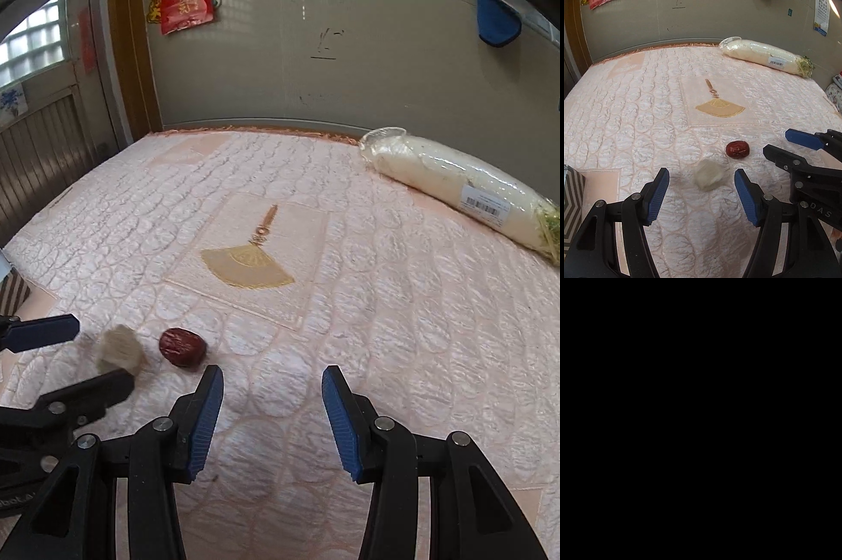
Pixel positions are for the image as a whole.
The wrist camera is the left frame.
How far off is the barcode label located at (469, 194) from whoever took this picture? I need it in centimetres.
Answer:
~22.3 cm
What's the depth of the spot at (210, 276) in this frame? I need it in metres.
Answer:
~0.187 m
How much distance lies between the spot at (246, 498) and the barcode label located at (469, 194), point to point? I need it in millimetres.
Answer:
~322 mm
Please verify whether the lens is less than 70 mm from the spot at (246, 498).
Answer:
no
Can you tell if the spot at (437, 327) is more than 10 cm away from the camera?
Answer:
yes
